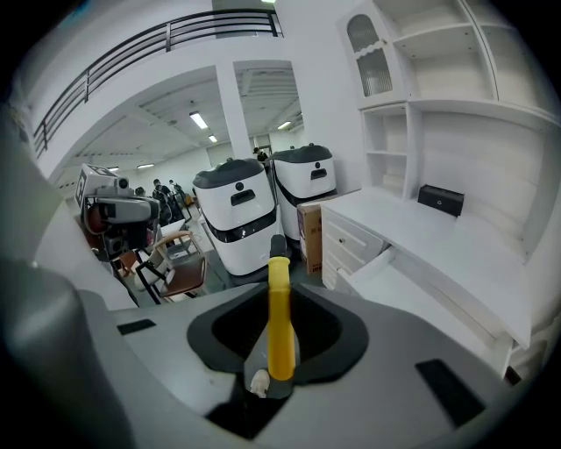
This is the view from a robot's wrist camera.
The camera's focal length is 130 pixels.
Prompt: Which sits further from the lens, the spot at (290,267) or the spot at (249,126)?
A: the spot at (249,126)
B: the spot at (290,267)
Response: A

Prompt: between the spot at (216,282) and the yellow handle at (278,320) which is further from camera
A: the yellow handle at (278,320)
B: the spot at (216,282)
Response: B

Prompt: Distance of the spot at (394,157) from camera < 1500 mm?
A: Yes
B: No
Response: A

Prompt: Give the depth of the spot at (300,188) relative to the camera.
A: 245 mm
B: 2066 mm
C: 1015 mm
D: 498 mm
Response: C

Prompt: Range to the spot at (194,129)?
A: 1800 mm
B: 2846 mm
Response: B

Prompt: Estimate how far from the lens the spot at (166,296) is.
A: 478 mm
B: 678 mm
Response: B

